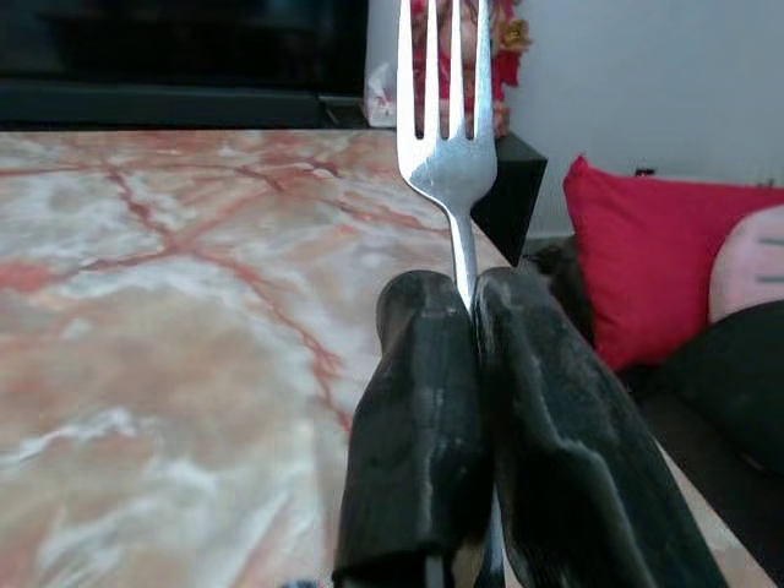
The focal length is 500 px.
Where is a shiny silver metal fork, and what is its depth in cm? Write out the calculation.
Pixel: (453, 170)
Edges: (398, 156), (495, 156)
Apparent size = 495 - 398 = 97 px
Real size ≈ 2.3 cm
Distance = focal length · real size / apparent size = 500 · 2.3 / 97 = 11.9 cm
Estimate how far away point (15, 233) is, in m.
0.447
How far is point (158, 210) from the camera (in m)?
0.503
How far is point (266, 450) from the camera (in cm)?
28.0
